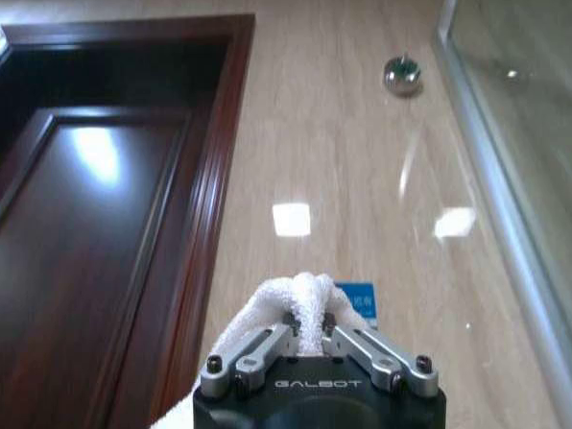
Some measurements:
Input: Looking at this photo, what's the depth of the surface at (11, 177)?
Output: 0.882 m
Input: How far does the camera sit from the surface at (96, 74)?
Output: 1.018 m
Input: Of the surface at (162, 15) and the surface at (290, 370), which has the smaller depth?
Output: the surface at (290, 370)
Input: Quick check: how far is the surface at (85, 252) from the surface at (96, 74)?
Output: 0.515 m
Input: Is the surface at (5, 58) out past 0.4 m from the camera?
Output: yep
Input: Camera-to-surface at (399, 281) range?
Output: 0.529 m
